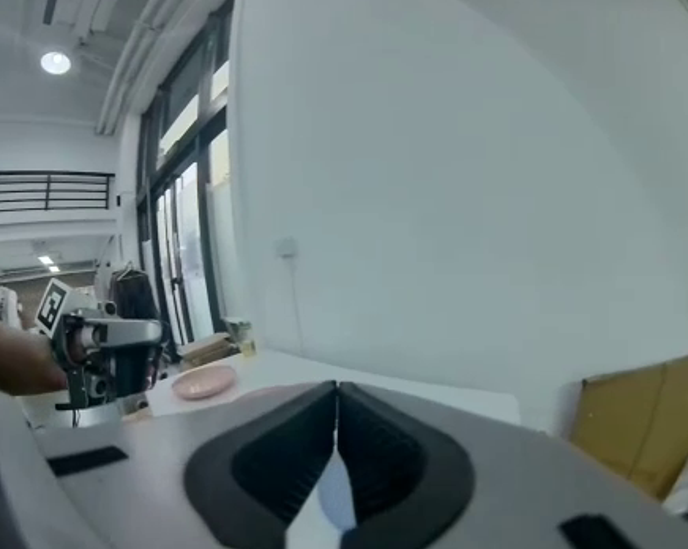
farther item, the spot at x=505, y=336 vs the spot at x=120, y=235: The spot at x=120, y=235
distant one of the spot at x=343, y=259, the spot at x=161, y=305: The spot at x=161, y=305
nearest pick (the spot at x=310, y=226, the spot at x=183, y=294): The spot at x=310, y=226
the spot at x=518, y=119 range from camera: 52.2 cm
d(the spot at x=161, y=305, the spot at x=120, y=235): 167.4 cm
